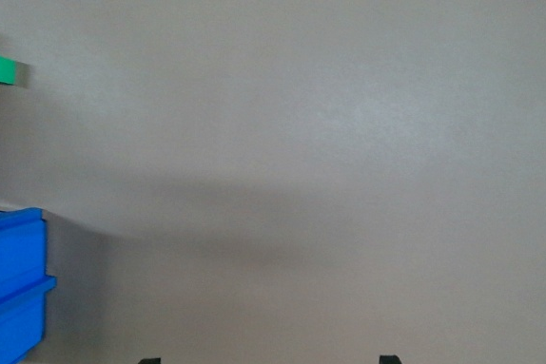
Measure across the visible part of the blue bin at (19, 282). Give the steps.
Actual size ~ 24.1 cm
Edges: (22, 210), (22, 357)
Size in the image = 357 - 210 = 147 px
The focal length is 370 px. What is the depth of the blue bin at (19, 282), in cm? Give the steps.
Depth = focal length * actual size / size in the image = 370 * 24.1 / 147 = 60.7 cm
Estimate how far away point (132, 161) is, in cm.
57.4
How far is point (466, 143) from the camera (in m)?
0.535
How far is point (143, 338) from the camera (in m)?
0.642
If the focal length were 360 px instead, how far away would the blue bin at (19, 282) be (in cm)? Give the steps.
Depth = focal length * actual size / size in the image = 360 * 24.1 / 147 = 59.0 cm
